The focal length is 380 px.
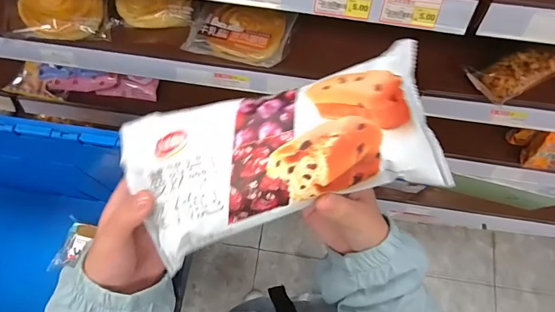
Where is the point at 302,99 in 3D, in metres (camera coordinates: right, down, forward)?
(0.016, -0.036, 0.240)

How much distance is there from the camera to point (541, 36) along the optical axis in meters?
0.470

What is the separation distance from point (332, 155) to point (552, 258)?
150.3 cm

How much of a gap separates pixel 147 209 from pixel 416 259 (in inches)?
8.25

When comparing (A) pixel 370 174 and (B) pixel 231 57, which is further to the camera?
(B) pixel 231 57

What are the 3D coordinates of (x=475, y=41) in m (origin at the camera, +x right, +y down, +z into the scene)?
(0.342, -0.198, 0.652)

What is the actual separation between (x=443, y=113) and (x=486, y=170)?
1.223 feet

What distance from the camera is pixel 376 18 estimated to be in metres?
0.475

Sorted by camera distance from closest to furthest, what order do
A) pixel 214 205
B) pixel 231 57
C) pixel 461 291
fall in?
pixel 214 205 → pixel 231 57 → pixel 461 291

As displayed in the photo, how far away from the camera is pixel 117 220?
24.8cm

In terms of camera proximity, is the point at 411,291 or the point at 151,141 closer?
the point at 151,141

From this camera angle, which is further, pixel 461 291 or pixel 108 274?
pixel 461 291

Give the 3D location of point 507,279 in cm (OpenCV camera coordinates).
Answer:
(81.5, 43.9, 133.8)

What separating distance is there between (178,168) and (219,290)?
119.3 cm

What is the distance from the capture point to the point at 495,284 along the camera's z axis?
4.378 feet

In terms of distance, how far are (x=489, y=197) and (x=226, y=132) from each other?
1.225 metres

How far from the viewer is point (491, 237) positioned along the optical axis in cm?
137.8

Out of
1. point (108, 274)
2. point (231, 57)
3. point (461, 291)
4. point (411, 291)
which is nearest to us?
point (108, 274)

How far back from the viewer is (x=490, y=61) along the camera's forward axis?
65.8 cm

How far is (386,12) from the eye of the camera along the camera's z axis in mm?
471

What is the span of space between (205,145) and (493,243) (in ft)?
4.745

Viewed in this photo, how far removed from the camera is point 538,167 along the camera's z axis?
90.9cm

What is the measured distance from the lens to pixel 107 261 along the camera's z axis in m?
0.256
